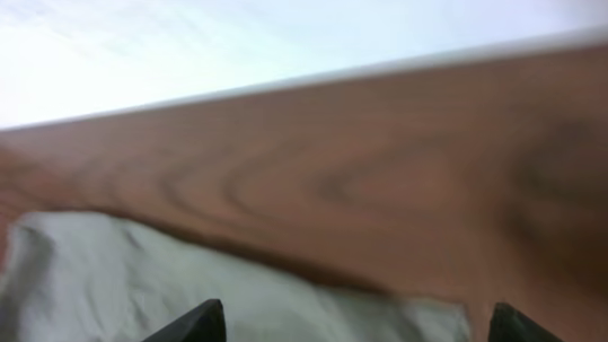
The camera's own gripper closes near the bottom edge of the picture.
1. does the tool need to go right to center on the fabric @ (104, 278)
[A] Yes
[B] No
B
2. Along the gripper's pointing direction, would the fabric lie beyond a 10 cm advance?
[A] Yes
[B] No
A
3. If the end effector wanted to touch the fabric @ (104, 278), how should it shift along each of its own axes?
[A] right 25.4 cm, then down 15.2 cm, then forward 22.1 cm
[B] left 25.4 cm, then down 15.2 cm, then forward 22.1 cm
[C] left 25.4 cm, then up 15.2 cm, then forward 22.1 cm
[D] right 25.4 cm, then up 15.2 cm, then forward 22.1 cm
B
